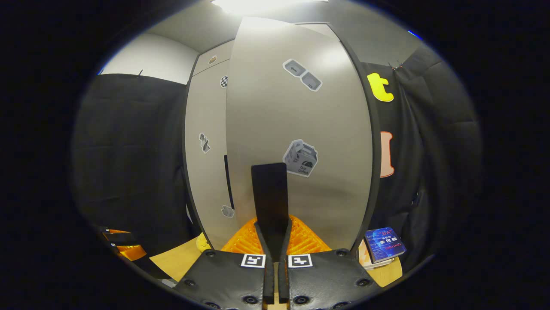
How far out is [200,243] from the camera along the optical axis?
49.7 cm

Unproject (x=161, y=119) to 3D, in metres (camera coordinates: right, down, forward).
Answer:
(-1.052, -0.400, 0.893)

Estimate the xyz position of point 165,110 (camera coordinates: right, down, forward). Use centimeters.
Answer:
(-104.2, -50.2, 91.2)

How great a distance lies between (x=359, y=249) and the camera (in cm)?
42.4

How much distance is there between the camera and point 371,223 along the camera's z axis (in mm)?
704

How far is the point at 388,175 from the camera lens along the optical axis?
662 millimetres

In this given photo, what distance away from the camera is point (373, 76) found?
0.659 meters

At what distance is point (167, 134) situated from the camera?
891 mm

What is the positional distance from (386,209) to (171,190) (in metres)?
1.630

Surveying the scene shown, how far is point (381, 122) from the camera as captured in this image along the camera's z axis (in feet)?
2.181

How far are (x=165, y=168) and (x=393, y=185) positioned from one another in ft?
5.571

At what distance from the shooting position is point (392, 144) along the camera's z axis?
2.132ft

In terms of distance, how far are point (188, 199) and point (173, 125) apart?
71.1 centimetres

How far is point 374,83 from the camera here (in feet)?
2.174

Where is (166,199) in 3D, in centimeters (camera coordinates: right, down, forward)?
(-91.2, 39.0, 82.7)

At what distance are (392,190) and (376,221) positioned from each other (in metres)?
0.276

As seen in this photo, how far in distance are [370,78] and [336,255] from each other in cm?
114.8
